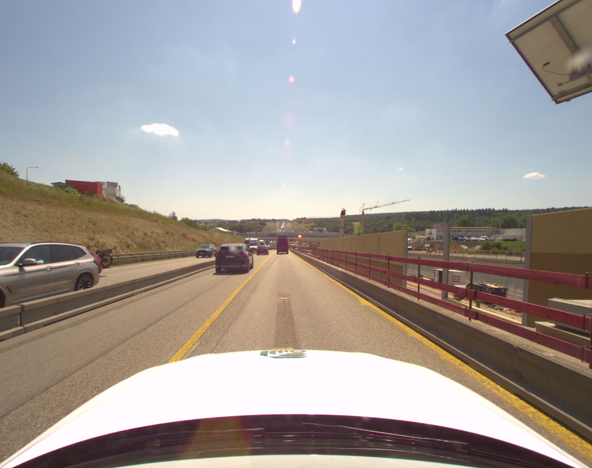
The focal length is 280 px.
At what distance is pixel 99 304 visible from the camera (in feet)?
22.1

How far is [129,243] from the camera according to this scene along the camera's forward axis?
104ft

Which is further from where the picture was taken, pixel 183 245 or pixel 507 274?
pixel 183 245

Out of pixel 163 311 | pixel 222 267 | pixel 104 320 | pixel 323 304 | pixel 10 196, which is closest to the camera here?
pixel 104 320

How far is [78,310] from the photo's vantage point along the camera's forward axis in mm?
6014

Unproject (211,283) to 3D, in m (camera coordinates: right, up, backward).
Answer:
(-3.49, -1.97, -11.22)

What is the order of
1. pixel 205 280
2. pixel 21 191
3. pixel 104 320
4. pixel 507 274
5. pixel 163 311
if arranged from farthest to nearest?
pixel 21 191 > pixel 205 280 > pixel 163 311 > pixel 104 320 > pixel 507 274

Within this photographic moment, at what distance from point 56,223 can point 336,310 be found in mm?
30360

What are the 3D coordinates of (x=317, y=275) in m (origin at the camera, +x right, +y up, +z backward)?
(1.03, -2.04, -14.01)

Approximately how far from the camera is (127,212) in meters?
46.9

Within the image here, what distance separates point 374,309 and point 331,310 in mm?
981

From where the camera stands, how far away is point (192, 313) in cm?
621

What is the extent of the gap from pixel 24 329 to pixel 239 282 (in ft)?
23.2

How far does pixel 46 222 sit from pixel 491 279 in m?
53.6

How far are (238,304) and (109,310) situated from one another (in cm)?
300

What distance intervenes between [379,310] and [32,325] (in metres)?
6.92

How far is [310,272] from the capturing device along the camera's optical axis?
15.3 meters

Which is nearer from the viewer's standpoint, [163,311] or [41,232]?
[163,311]

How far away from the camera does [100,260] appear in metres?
8.89

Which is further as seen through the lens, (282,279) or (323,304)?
(282,279)

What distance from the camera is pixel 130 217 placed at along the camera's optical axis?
45769 mm

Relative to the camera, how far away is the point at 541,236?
9.74 metres

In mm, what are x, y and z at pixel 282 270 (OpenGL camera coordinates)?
(-851, -2143, -16590)
